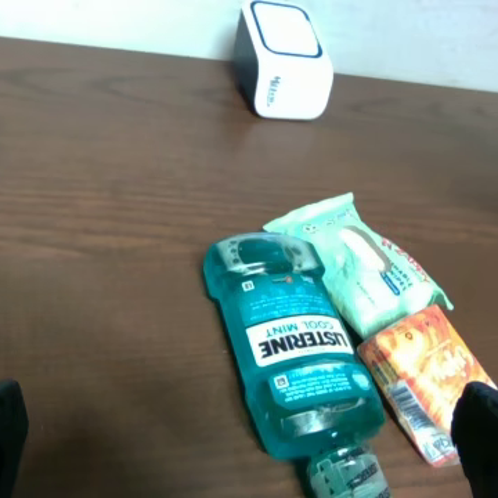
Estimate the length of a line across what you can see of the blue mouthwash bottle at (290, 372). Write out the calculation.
Actual span ≈ 6.0 cm
Endpoints: (245, 390), (352, 348)
Span in pixels = √((352 - 245)² + (390 - 348)²) = 115 px
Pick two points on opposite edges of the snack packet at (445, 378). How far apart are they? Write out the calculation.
Actual span ≈ 5.2 cm
Endpoints: (395, 412), (475, 359)
Span in pixels = √((475 - 395)² + (412 - 359)²) = 96 px
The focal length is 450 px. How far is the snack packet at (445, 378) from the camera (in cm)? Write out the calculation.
Depth = focal length × actual span / span in pixels = 450 × 5.2 / 96 = 24.4 cm
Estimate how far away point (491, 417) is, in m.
0.082
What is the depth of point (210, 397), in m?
0.242
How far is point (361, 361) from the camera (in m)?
0.255
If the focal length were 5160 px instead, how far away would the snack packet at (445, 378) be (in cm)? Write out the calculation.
Depth = focal length × actual span / span in pixels = 5160 × 5.2 / 96 = 279.5 cm
